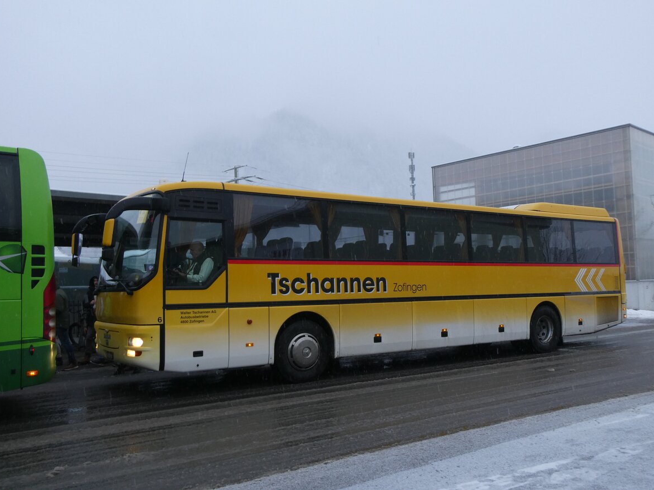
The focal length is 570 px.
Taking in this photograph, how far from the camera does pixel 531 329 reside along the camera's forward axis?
527 inches

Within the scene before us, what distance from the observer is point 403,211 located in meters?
11.4

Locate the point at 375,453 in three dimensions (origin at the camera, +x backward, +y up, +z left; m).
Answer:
(-5.65, -2.08, -0.48)

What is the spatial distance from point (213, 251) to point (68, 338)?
5.04m

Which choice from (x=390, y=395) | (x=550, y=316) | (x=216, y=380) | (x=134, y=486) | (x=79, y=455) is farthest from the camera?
(x=550, y=316)

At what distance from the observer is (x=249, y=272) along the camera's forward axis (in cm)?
926

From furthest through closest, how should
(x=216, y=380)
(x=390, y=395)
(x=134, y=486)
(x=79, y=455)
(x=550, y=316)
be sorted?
(x=550, y=316), (x=216, y=380), (x=390, y=395), (x=79, y=455), (x=134, y=486)

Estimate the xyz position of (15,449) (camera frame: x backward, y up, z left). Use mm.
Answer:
(-5983, -2161, 3288)

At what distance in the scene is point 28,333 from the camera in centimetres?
698

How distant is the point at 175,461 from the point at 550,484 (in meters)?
3.42

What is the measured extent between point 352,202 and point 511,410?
15.8 feet

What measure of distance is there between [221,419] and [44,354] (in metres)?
2.36

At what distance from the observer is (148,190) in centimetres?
908

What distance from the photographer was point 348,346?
33.7 ft

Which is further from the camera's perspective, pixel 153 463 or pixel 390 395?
pixel 390 395

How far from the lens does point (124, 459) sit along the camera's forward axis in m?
5.58

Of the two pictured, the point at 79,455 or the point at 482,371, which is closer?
the point at 79,455

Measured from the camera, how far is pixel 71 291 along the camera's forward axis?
1661 cm

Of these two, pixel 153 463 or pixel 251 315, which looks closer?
pixel 153 463

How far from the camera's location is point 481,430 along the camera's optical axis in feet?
21.1

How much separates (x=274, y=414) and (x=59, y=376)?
5.89 metres

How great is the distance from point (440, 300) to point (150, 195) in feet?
20.1

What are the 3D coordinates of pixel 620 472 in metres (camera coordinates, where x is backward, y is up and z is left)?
(-4.85, -1.95, -2.51)
